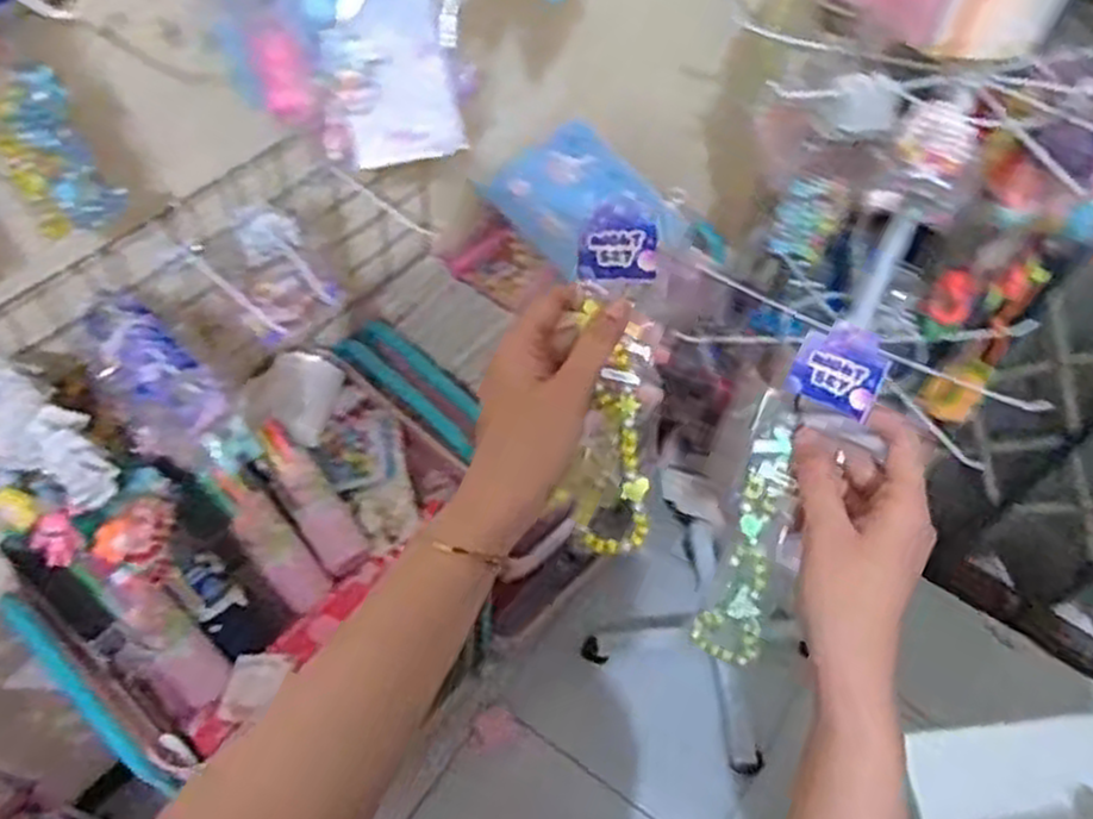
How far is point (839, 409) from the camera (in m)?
0.468
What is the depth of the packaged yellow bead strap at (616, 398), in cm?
49.4
